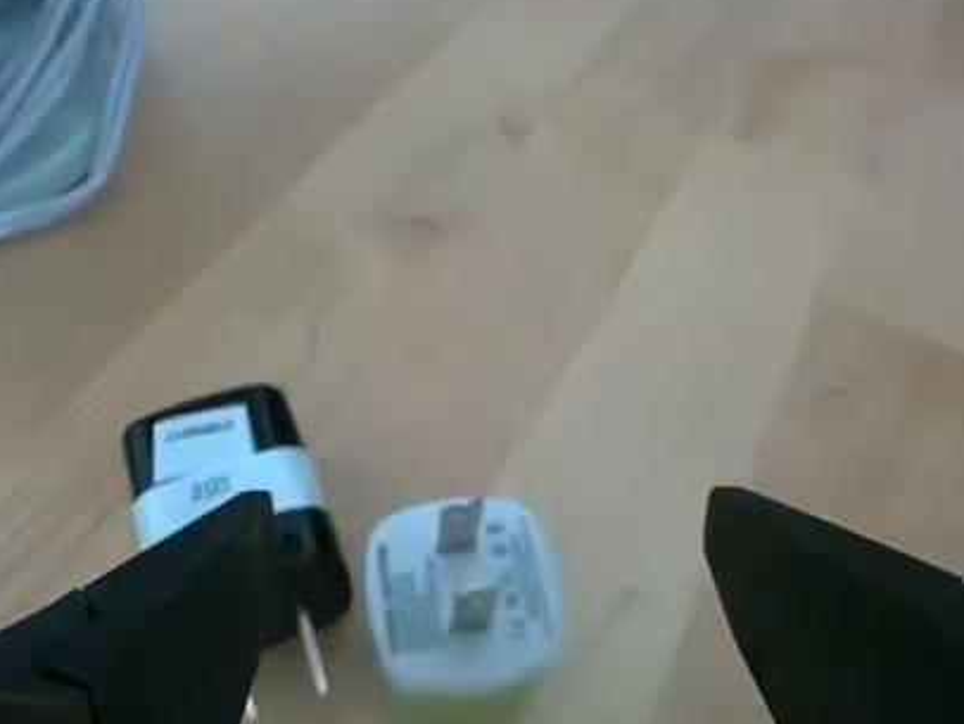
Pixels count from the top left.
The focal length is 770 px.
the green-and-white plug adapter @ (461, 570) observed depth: 118mm
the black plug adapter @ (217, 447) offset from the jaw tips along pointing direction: 26mm
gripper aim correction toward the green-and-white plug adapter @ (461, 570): 3mm left; 12mm down
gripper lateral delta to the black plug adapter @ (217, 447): 45mm left
